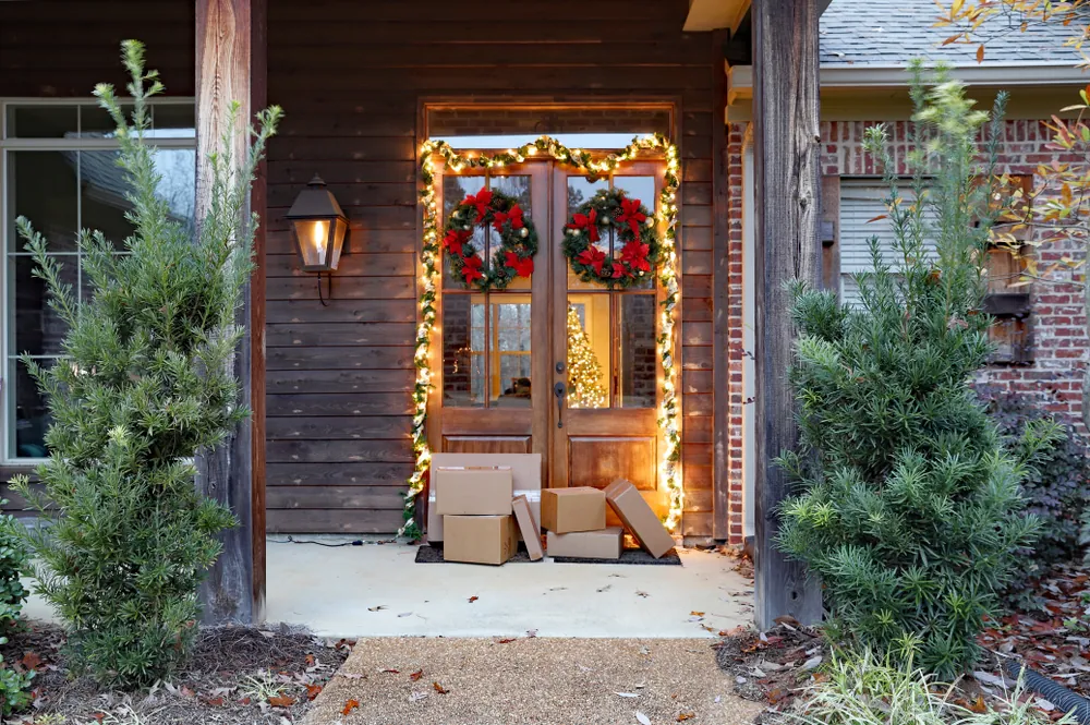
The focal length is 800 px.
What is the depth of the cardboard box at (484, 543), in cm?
425.4
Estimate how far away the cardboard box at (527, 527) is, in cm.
437.1
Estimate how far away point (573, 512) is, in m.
4.40
